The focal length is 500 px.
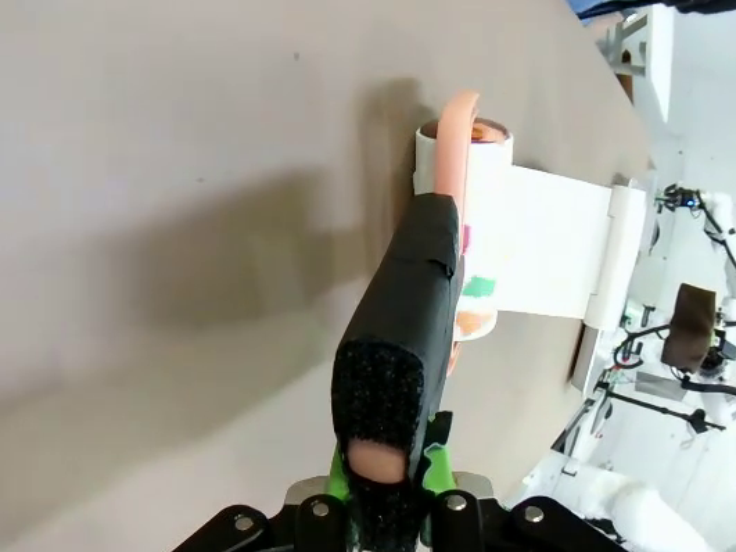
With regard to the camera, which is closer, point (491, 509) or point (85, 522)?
point (491, 509)

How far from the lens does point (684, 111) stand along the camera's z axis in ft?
10.253

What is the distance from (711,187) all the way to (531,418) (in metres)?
3.469

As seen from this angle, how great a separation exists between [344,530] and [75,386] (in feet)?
0.290

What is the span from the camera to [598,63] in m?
0.491

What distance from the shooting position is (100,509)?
0.138 meters

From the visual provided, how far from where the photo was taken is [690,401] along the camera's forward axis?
2365 mm

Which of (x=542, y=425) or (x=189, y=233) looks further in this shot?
(x=542, y=425)

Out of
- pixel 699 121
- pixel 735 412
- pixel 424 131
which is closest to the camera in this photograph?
pixel 424 131

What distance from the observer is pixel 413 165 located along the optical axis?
0.237 meters

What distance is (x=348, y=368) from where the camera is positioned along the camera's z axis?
0.320 feet

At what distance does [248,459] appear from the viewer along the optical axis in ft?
0.634

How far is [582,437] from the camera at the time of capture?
2254 millimetres

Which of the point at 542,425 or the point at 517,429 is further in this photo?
the point at 542,425

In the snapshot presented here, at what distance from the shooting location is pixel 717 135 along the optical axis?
296.8 centimetres

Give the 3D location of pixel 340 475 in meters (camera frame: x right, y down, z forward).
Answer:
(-0.006, 0.046, 0.111)

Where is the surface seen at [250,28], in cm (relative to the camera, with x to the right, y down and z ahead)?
(-3.7, -7.9, 14.4)

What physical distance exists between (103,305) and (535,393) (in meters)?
0.530

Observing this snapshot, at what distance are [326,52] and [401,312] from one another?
0.380ft

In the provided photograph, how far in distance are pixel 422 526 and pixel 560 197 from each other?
281 millimetres

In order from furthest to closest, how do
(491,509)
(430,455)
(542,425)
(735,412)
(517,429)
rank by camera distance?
(735,412) → (542,425) → (517,429) → (430,455) → (491,509)

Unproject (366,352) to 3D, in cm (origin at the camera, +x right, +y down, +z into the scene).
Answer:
(0.0, 1.5, 9.5)
